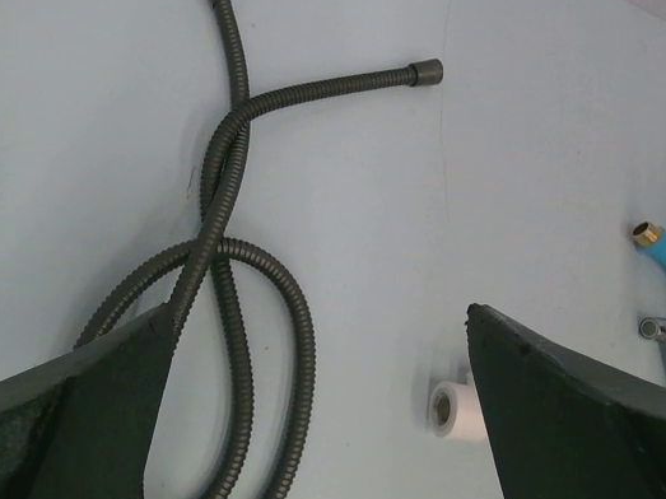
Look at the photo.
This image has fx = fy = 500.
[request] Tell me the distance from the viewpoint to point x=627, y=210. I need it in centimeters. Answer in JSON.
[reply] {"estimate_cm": 49.1}
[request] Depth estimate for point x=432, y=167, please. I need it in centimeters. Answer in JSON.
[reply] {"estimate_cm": 42.1}
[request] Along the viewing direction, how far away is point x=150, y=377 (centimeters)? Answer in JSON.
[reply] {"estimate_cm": 12.6}
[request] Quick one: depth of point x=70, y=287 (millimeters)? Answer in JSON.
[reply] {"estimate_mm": 298}
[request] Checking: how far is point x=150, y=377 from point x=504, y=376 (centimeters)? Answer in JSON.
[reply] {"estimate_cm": 8.8}
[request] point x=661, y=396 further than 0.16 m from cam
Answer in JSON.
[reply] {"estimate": false}
